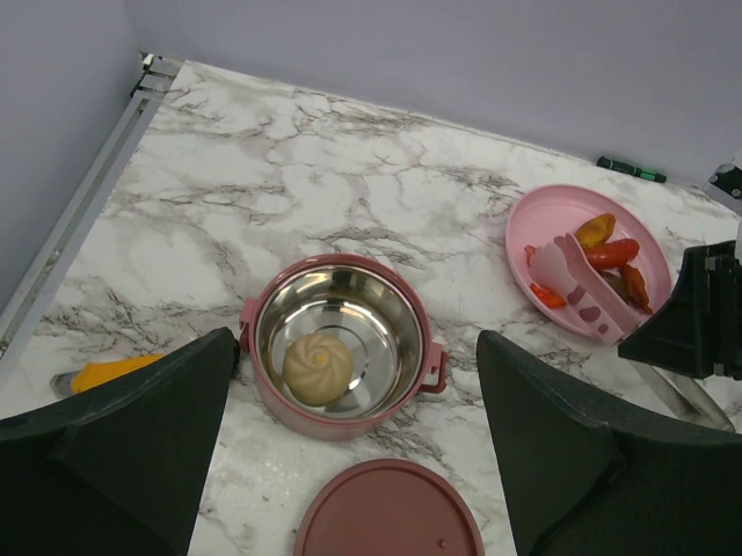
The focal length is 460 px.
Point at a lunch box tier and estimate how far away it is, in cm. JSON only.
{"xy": [336, 424], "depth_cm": 32.9}
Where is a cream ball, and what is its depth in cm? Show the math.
Pixel: (318, 368)
Edge pixels: (300, 338), (337, 400)
Span in pixels = √((337 − 300)² + (400 − 338)²) = 72 px
True span ≈ 6.0 cm
Depth = focal length × true span / span in pixels = 460 × 6.0 / 72 = 38.3 cm
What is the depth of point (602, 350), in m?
0.476
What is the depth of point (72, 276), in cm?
40.4
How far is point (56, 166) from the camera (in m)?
0.448
